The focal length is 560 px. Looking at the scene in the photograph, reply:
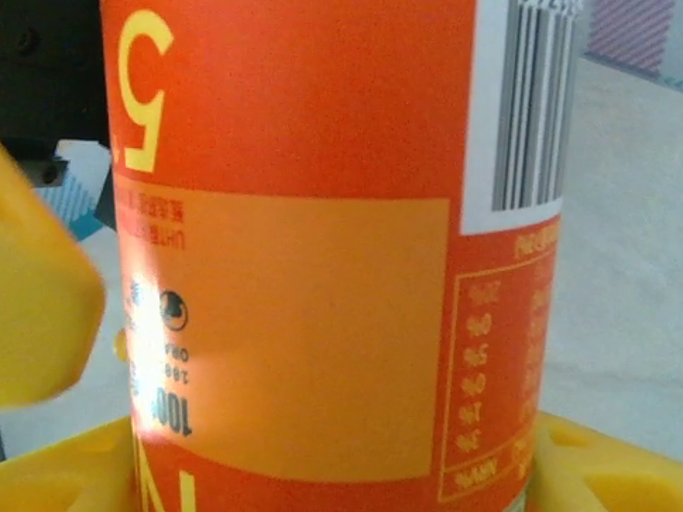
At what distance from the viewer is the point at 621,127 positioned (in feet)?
1.78

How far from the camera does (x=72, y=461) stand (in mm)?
73

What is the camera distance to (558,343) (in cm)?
41.6

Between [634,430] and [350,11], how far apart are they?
0.39m

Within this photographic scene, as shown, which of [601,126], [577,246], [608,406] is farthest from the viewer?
[601,126]

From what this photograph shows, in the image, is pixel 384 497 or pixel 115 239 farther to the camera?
pixel 115 239

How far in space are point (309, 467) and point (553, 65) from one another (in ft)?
0.15

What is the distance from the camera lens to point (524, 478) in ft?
0.23

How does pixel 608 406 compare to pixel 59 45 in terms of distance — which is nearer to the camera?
pixel 59 45

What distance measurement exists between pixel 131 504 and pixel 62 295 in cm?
4.0

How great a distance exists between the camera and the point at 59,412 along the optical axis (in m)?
0.48

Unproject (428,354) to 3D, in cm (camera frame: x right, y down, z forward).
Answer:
(0.8, 0.9, 5.4)

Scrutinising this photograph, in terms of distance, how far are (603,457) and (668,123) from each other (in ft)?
1.81

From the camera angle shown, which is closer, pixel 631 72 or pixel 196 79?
pixel 196 79

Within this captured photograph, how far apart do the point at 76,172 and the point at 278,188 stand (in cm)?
68.4

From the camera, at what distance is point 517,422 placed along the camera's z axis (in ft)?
0.21

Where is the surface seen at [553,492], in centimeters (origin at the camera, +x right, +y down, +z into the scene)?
(2.7, 3.0, 7.2)

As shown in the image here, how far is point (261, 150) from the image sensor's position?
0.158 feet

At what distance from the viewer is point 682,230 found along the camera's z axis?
451mm

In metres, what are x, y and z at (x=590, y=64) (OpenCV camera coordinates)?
(0.276, -0.213, 0.613)

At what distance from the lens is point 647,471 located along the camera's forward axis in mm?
72

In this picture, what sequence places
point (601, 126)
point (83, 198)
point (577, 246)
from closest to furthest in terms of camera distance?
point (577, 246) → point (601, 126) → point (83, 198)

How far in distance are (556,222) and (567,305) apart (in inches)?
15.76
